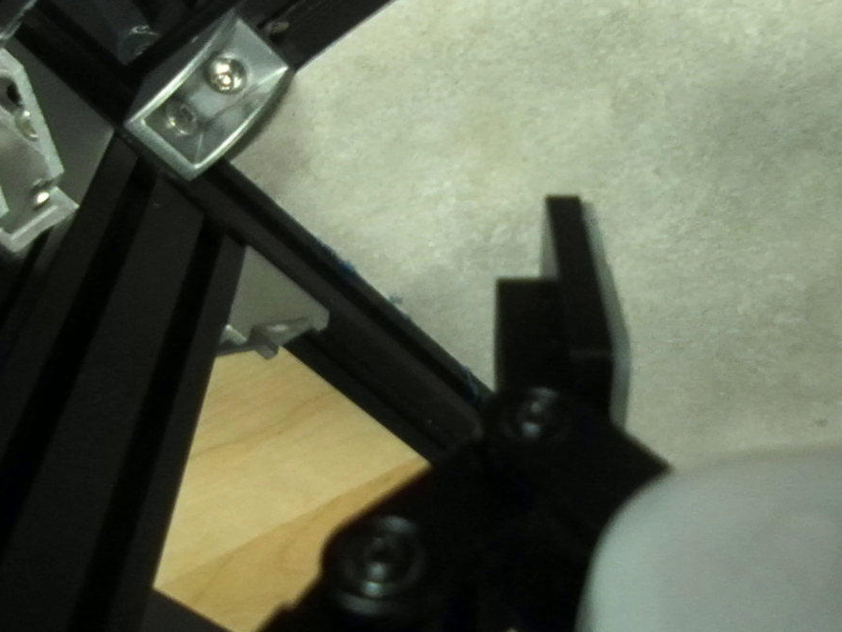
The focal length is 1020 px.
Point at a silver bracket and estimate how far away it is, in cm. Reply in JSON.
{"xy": [210, 93], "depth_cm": 22.6}
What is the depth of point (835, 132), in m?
0.243
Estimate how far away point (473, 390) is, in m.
0.287
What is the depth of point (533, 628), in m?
0.108
